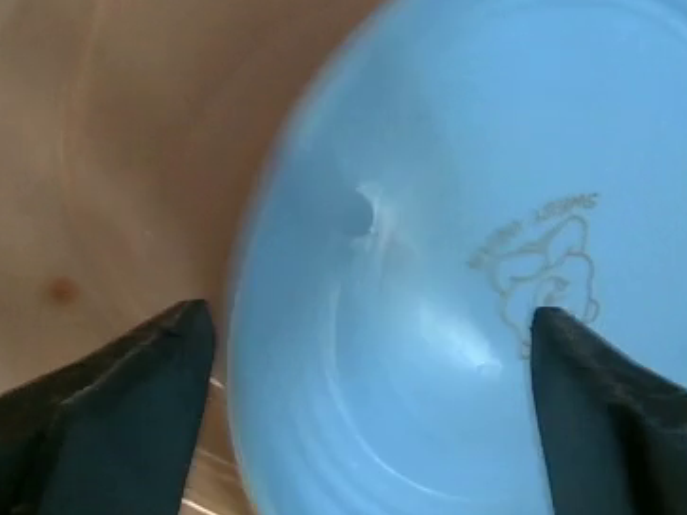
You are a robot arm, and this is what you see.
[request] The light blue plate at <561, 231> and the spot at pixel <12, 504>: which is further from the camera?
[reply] the light blue plate at <561, 231>
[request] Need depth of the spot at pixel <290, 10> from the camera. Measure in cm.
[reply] 21.3 cm
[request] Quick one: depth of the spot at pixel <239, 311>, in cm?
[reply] 18.7 cm
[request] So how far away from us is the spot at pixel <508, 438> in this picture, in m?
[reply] 0.221 m
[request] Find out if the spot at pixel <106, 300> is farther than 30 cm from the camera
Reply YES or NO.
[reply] NO
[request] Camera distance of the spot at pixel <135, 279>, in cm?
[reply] 21.4 cm
